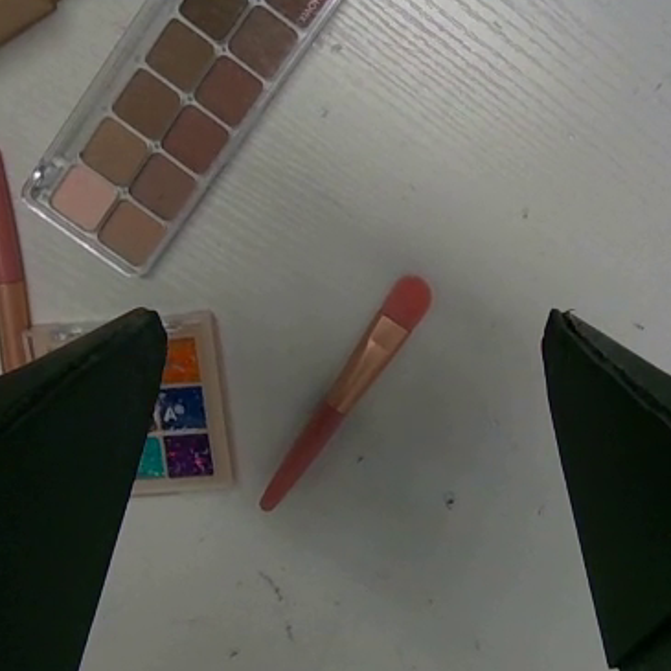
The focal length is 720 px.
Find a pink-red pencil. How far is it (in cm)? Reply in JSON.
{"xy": [409, 302], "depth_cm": 27.1}
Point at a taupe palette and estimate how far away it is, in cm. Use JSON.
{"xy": [212, 45], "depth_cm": 25.4}
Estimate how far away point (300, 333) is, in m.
0.275
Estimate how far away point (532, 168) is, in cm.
26.3
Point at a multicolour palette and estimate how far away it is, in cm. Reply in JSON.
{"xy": [188, 443], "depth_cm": 27.9}
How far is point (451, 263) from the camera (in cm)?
27.0
